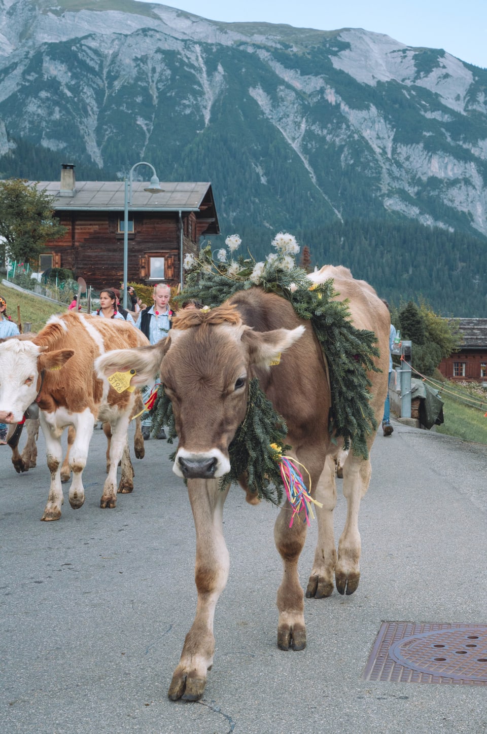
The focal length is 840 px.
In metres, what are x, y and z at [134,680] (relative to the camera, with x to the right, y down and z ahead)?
(-0.51, 1.46, 3.90)

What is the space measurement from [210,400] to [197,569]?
2.78 ft

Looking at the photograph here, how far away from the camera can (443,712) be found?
11.4 feet

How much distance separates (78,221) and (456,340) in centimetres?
3357

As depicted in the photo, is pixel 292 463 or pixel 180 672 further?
pixel 292 463

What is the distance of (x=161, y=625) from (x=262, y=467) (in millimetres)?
1168

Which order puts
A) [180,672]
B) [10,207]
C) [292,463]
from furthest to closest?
[10,207], [292,463], [180,672]

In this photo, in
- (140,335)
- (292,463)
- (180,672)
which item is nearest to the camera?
(180,672)

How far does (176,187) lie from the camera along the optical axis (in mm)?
60906

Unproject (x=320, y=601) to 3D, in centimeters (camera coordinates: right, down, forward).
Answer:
(48, 145, 516)

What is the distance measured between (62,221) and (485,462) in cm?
5244

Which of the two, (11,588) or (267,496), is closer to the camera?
(267,496)

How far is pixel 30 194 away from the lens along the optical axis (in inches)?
2019

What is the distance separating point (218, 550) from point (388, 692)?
102 centimetres

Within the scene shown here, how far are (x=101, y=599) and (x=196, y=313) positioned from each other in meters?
2.11

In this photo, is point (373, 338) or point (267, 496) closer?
point (267, 496)

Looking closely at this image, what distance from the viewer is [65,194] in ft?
203

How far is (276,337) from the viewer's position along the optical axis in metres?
4.12

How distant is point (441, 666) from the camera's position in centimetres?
401

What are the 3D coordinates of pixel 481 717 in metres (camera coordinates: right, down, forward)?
(0.97, 1.43, 3.42)

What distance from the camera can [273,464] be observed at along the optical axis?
14.0 feet

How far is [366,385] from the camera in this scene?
508cm

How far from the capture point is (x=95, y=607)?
5.02 meters
